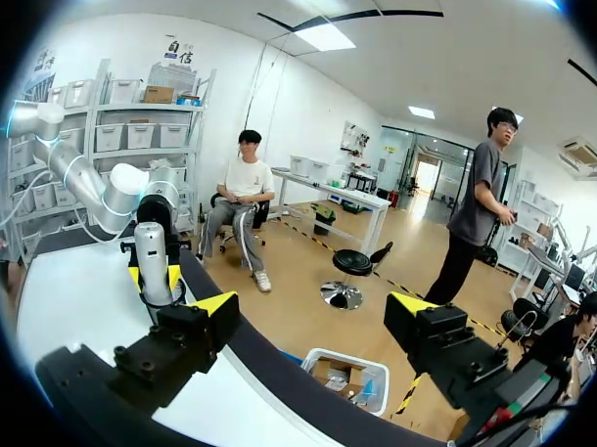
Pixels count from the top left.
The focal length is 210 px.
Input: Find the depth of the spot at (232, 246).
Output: Roughly 217.2 centimeters.
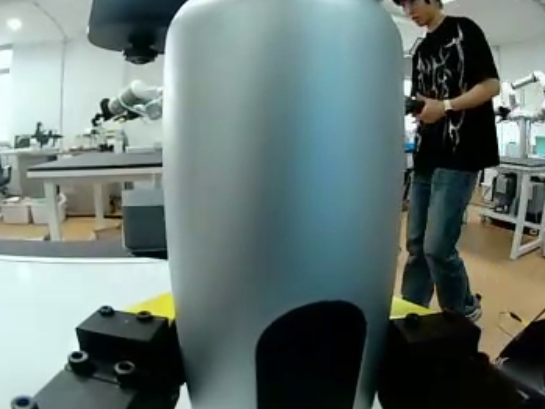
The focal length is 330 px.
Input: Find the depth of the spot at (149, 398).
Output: Roughly 6.6 centimeters.
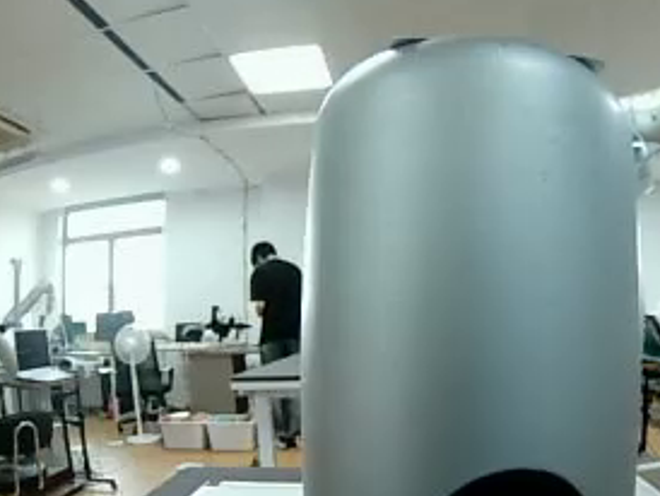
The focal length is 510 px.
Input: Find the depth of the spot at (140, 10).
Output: Roughly 247.5 centimeters.
